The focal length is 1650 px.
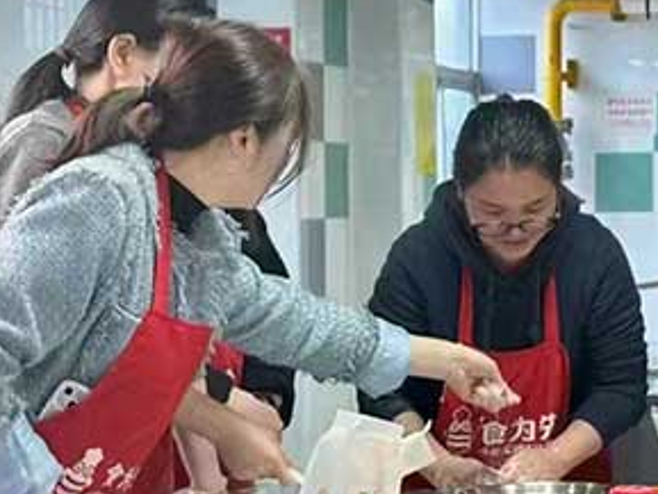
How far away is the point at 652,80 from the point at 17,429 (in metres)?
4.46

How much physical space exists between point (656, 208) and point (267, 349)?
3748 mm

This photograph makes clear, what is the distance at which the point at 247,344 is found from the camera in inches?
97.4

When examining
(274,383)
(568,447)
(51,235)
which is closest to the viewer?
(51,235)

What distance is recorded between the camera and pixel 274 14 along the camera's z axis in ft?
15.2

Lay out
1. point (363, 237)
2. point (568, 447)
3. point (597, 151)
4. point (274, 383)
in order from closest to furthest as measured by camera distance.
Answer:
point (568, 447)
point (274, 383)
point (363, 237)
point (597, 151)

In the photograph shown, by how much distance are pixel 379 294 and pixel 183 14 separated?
24.7 inches

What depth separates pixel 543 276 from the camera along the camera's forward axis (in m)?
2.83

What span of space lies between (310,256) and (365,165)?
46cm

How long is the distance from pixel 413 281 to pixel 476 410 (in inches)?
10.9

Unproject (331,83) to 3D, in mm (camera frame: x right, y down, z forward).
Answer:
(7, -487, 4895)

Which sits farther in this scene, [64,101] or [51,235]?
[64,101]

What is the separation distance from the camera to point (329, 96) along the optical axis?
4888mm

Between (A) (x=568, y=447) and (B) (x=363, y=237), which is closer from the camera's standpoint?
(A) (x=568, y=447)

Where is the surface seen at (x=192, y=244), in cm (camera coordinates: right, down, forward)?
(-18, 0, 220)

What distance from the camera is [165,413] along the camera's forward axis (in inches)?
81.7

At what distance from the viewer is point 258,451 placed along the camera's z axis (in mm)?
2346

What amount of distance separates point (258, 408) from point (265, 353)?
0.25m

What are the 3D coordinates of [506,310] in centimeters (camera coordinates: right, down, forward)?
(31, 11, 283)

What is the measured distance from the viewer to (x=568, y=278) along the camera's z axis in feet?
9.27

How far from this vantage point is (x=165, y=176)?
2125 mm

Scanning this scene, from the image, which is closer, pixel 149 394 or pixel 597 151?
pixel 149 394

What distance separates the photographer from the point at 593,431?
2698 mm
